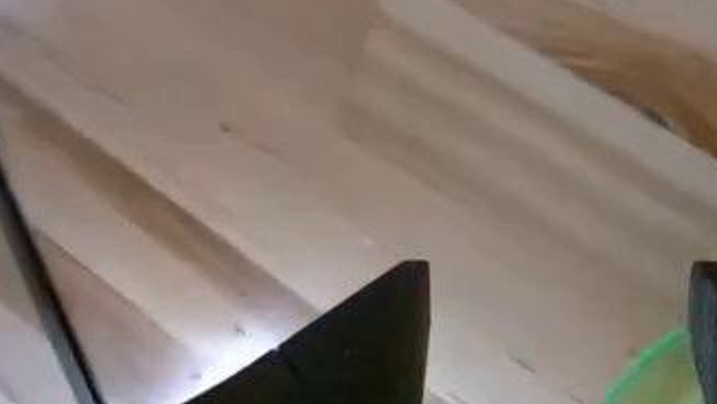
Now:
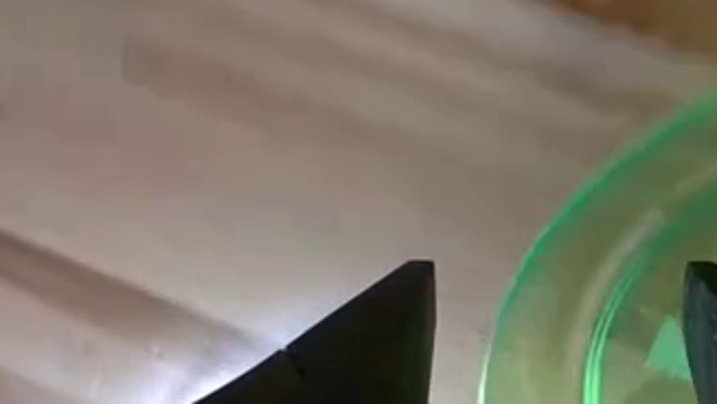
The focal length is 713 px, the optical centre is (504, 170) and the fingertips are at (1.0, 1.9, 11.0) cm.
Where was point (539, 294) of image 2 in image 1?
[646, 383]
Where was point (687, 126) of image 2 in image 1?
out of view
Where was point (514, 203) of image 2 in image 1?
[642, 302]
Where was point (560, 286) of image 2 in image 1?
[666, 380]
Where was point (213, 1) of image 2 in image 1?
[422, 83]
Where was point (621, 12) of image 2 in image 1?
out of view
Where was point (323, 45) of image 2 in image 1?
[502, 137]
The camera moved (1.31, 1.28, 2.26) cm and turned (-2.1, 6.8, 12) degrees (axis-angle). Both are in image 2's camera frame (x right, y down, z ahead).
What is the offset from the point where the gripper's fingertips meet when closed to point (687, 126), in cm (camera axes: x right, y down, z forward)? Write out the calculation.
Same point in image 1: out of view, so can't triangulate
Estimated depth ≈ 12.4 cm
Right of the camera = (x - centre x) * depth / focal length = (687 - 504) * 12.4 / 713 = 3.2 cm
Down from the camera = (y - centre y) * depth / focal length = (126 - 170) * 12.4 / 713 = -0.8 cm
From the fingertips = (right, down, depth) - fingertips = (3.2, -0.8, 12.4) - (1.0, 1.9, 11.0) = (2.2, -2.7, 1.4) cm
Between the fingers? no
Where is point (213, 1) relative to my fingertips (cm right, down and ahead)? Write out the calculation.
Same point in image 1: (422, 83)
Lens distortion: small
Without the rotation = (422, 83) rotated by (2.1, -6.8, -12) degrees = (315, 83)
Parallax in x = 315 - 213 = 102 px
Pixels from centre = 315 - 504 = -189 px
Depth = (focal length * move right - pixels from centre * move ahead) / parallax = (713 * 1.31 - (-189) * 2.26) / 102 = (934.03 - (-427.14)) / 102 = 1361.17 / 102 = 13.3 cm
Right of the camera = (x - centre x) * depth / focal length = (213 - 504) * 13.3 / 713 = -5.4 cm
Down from the camera = (y - centre y) * depth / focal length = (1 - 170) * 13.3 / 713 = -3.2 cm
From the fingertips = (right, down, depth) - fingertips = (-5.4, -3.2, 13.3) - (1.0, 1.9, 11.0) = (-6.4, -5.1, 2.3) cm
Between the fingers? no
